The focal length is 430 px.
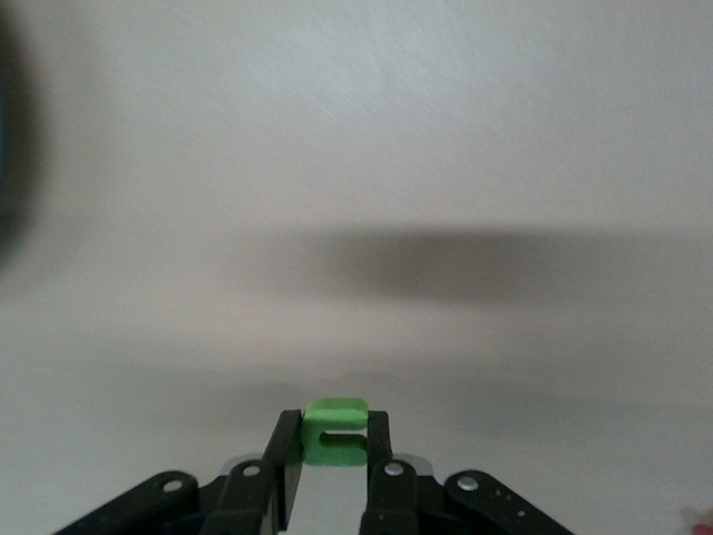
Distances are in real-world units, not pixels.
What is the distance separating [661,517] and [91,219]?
0.976 feet

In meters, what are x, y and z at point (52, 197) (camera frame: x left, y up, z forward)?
(0.141, 0.034, 0.196)

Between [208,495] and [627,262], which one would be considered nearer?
[208,495]

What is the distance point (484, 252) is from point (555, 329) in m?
0.046

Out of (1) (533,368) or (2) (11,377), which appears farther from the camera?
(2) (11,377)

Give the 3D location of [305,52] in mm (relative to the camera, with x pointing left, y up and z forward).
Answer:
(21, 85, 167)

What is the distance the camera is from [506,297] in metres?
0.182

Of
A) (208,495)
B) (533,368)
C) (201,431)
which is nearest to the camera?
(208,495)

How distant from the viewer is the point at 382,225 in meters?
0.181

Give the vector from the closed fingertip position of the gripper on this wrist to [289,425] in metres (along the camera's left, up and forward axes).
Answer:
(0.014, 0.010, -0.016)

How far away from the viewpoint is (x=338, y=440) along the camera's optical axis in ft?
0.503

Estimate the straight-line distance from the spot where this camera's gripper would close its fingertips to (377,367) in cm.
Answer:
4.3

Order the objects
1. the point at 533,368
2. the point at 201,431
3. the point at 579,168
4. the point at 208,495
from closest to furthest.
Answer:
the point at 208,495
the point at 579,168
the point at 533,368
the point at 201,431

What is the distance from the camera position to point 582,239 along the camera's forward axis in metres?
0.172

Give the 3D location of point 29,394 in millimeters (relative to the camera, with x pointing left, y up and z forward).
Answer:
(177, -65, 229)

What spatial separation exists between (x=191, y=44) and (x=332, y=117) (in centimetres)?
6.4

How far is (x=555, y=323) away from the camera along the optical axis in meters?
0.182

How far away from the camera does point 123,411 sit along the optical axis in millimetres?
224

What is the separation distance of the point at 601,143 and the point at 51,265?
0.813 ft

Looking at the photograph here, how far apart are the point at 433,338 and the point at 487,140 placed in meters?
0.085

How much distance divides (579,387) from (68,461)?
269mm

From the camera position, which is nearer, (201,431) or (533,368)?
(533,368)

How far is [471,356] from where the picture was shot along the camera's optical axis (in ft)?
0.625

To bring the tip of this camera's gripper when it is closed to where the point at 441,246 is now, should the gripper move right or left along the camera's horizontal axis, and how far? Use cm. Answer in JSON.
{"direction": "right", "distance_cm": 4.4}

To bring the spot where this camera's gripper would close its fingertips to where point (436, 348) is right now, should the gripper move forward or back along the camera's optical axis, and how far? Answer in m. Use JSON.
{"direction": "forward", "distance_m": 0.028}

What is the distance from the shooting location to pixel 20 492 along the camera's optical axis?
0.816 ft

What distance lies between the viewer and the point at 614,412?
18.9cm
